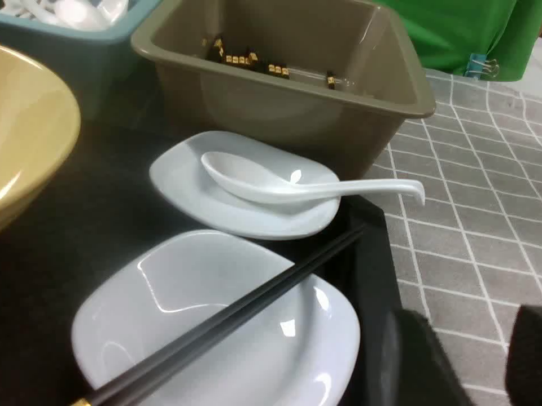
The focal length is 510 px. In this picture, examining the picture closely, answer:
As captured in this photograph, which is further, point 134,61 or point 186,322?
point 134,61

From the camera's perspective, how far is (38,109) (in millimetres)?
292

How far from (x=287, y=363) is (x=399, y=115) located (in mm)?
186

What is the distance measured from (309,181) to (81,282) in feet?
0.544

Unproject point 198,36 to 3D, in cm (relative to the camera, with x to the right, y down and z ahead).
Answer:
(-7.2, -16.6, 51.9)

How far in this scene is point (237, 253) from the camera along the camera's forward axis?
0.297 m

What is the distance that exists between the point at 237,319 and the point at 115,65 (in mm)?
238

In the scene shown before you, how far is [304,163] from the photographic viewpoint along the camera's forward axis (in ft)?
1.237

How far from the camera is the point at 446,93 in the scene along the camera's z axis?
2.010ft

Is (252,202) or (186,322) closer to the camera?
(186,322)

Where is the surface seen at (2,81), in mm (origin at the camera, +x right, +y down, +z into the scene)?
(-157, -71, 306)

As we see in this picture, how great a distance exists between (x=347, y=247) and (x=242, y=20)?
14.05 inches

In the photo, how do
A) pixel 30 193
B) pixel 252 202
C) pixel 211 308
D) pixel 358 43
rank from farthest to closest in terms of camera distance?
pixel 358 43, pixel 252 202, pixel 211 308, pixel 30 193

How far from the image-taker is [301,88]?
339 millimetres

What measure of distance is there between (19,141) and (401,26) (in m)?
0.369

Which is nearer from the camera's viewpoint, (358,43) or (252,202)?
(252,202)

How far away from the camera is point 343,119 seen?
0.359 metres

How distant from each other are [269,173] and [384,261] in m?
0.111

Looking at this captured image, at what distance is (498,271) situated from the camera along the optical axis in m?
0.358

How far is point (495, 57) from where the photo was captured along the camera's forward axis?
0.632 metres

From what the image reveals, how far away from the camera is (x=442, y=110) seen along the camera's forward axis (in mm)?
578

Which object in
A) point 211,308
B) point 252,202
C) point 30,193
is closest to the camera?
point 30,193

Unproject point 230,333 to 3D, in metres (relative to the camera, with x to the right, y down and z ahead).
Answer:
(-0.020, 0.065, 0.252)
